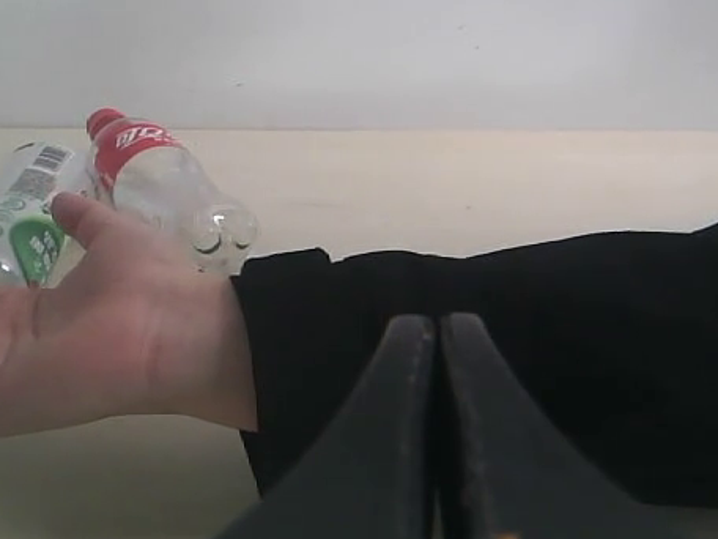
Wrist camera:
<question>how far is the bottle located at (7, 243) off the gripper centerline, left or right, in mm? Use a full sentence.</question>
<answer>With respect to the gripper tips, the lateral displacement of the bottle located at (7, 243) is 222 mm to the left.</answer>
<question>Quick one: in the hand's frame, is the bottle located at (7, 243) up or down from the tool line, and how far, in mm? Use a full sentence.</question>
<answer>In the end effector's frame, the vertical correction needed to align with the bottle located at (7, 243) is 115 mm down.</answer>
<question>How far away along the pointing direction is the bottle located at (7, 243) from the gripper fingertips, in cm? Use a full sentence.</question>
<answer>To be level with the bottle located at (7, 243), the gripper must still advance 27.7 cm.</answer>
